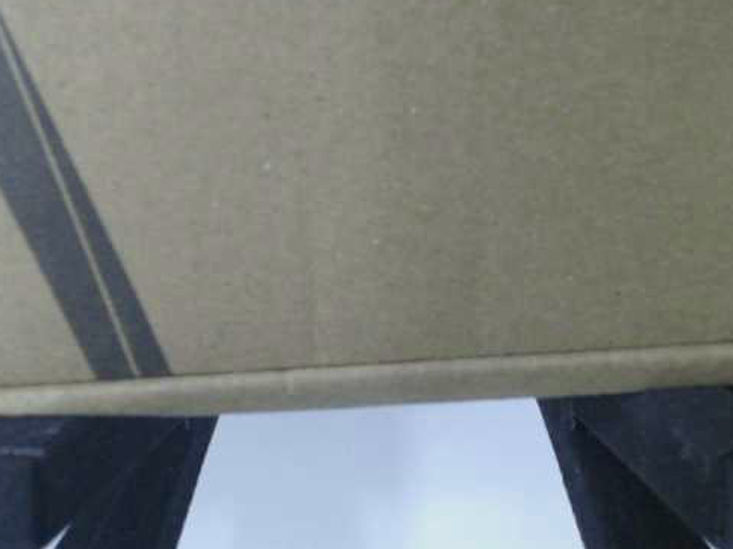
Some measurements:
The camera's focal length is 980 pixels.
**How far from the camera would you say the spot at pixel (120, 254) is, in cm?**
Somewhere near 9.3 cm.

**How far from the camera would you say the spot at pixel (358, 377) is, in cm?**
Somewhere near 10.0 cm.

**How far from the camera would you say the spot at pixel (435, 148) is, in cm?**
Somewhere near 8.9 cm.

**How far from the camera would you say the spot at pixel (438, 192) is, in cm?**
Somewhere near 9.1 cm.

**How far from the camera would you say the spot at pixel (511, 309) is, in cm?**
Somewhere near 9.7 cm.

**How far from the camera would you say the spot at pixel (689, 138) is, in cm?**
Somewhere near 8.9 cm.

